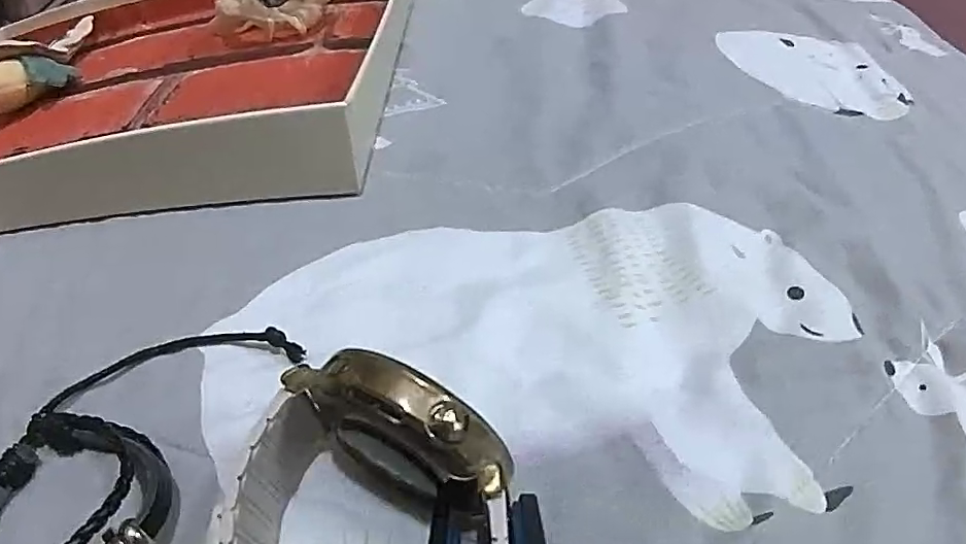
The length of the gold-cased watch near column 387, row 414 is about 40 mm.
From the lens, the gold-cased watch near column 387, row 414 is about 111 mm away.
